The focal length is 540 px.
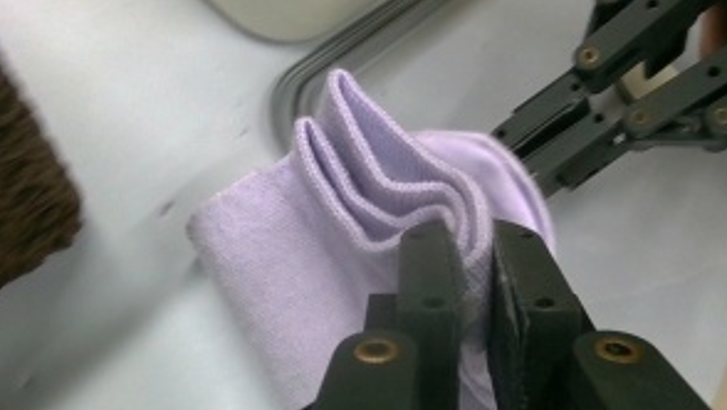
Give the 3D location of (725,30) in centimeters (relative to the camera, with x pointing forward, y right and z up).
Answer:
(17.2, 12.3, 5.9)

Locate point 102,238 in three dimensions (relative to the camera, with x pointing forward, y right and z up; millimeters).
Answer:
(153, -71, -9)

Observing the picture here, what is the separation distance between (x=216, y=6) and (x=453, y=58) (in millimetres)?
90

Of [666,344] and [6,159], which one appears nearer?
[6,159]

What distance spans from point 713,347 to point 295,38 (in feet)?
0.614

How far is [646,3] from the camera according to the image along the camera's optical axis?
0.519 ft

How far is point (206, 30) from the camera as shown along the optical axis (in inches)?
7.57

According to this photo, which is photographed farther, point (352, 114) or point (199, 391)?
point (199, 391)

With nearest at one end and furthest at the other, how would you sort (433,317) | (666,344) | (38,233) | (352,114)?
(433,317), (352,114), (38,233), (666,344)

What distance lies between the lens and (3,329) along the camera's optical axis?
0.450 ft

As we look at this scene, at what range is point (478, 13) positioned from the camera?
230mm

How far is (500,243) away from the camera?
0.091 m

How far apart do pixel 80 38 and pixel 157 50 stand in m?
0.022

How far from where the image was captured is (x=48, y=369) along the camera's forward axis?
135 mm

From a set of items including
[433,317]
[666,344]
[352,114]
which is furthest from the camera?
[666,344]

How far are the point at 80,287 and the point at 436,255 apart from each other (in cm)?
10.5

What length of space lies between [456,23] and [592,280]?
0.118 metres

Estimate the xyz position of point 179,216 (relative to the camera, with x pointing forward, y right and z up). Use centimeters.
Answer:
(16.0, -5.3, -0.3)

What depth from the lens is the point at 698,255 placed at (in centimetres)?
19.9

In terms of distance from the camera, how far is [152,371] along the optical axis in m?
0.140

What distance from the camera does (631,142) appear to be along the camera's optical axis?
158 mm

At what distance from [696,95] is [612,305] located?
0.245ft

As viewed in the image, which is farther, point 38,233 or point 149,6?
point 149,6
